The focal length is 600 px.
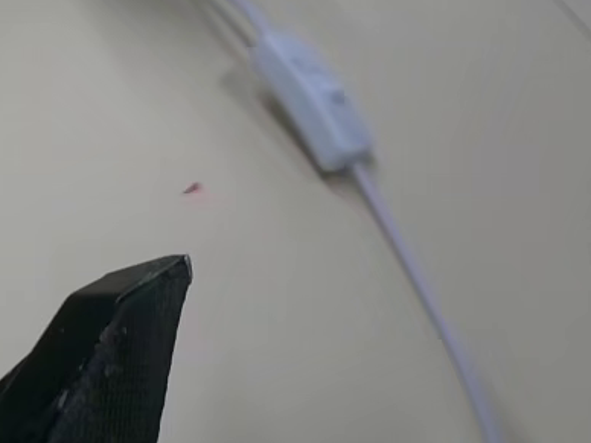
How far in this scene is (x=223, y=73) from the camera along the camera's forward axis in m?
0.290

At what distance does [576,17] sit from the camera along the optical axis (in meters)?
0.376

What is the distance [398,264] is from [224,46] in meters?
0.140

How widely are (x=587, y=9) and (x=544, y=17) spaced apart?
0.039 meters

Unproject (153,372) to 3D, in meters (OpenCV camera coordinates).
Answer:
(-0.021, 0.022, 0.089)

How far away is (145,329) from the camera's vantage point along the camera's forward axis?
0.084 metres

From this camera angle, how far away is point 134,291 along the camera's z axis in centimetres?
8.0

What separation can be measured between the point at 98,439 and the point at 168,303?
2.8 centimetres

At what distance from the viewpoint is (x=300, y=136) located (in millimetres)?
274

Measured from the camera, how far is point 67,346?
0.226 ft

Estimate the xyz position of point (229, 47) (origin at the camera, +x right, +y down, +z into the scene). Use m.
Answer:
(-0.032, -0.086, 0.299)

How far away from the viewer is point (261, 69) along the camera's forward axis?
279mm

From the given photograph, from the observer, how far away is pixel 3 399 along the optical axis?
6.3 cm

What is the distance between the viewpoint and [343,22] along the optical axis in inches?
12.88

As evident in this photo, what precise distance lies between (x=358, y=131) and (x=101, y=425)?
209 millimetres

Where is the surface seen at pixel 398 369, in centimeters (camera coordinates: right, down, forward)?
(3.8, 5.5, 22.2)

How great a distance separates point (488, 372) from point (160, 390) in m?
0.163
